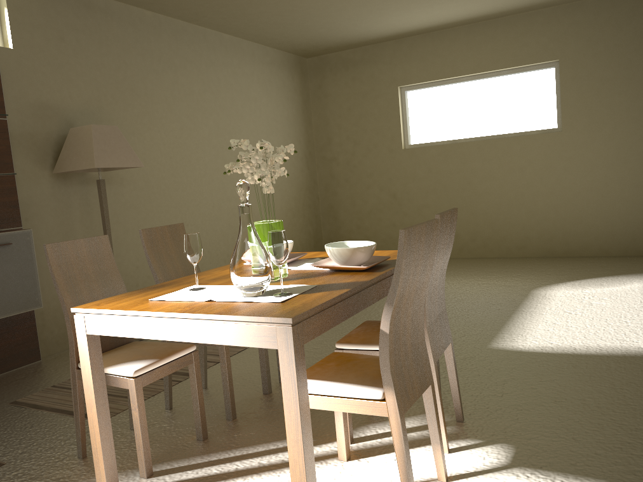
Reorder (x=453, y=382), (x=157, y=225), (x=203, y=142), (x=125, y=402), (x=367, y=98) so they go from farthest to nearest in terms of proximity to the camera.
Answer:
(x=367, y=98) > (x=203, y=142) > (x=157, y=225) > (x=125, y=402) > (x=453, y=382)

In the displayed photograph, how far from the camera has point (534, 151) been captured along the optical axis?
6950mm

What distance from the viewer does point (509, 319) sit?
4.39m

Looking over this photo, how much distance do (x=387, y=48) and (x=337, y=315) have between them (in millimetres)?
6430

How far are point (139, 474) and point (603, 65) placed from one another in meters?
6.46

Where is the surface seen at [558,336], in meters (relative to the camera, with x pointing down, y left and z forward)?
(0.65, -1.62, 3.85)

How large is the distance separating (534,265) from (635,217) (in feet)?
4.18

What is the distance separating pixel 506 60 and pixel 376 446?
19.1 ft

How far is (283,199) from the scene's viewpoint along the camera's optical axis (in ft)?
24.9

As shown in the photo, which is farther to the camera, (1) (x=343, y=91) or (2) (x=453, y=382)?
(1) (x=343, y=91)

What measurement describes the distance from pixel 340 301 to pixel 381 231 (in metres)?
6.12

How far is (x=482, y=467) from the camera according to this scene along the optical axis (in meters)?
2.26

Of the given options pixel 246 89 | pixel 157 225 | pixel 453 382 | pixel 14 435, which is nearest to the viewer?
pixel 453 382

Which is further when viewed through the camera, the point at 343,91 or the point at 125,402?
the point at 343,91

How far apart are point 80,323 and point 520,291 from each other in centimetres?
423

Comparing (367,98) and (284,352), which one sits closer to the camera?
(284,352)

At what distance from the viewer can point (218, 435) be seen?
2760 millimetres

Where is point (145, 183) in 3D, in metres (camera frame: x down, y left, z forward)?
(-0.55, 1.70, 5.42)

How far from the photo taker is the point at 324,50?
7852 millimetres

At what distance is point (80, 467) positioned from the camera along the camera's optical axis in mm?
2553

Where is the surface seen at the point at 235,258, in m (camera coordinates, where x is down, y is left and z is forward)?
(0.06, 0.31, 2.02)

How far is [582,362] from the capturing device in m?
3.31

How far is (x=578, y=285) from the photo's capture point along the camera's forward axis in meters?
5.35
